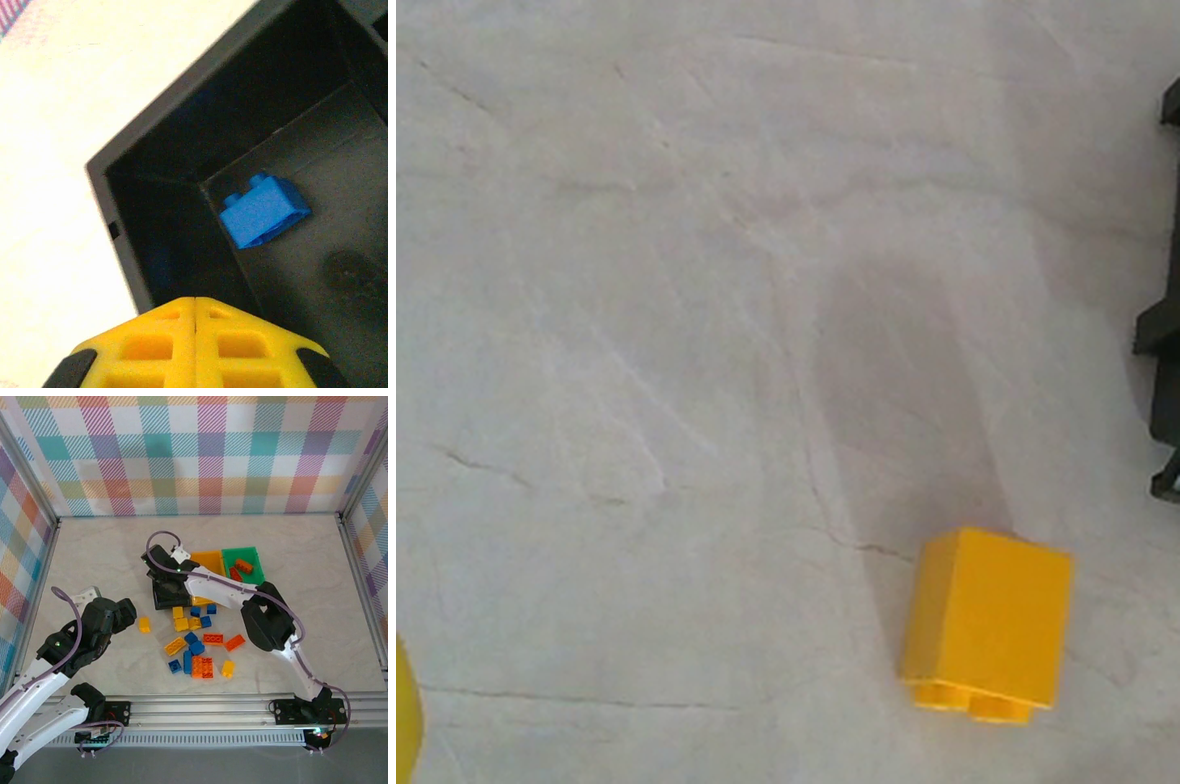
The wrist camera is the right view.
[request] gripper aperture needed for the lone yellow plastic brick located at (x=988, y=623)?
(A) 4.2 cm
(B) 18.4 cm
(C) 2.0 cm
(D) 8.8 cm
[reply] A
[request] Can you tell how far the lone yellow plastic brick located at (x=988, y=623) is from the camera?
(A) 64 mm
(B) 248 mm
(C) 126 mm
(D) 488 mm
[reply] B
